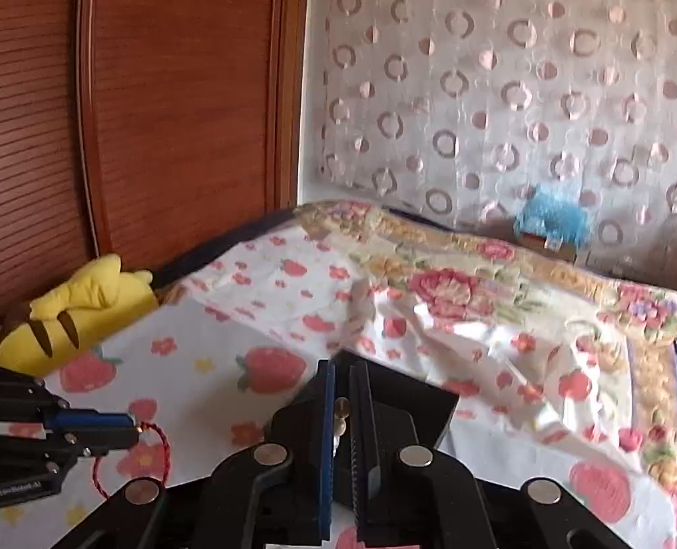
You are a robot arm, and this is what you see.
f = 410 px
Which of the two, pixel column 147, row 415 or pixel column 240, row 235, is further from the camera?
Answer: pixel column 240, row 235
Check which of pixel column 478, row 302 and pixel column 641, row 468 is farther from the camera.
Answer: Pixel column 478, row 302 is further away.
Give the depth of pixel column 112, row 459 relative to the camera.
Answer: It's 31.4 centimetres away.
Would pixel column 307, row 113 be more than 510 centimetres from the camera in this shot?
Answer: nope
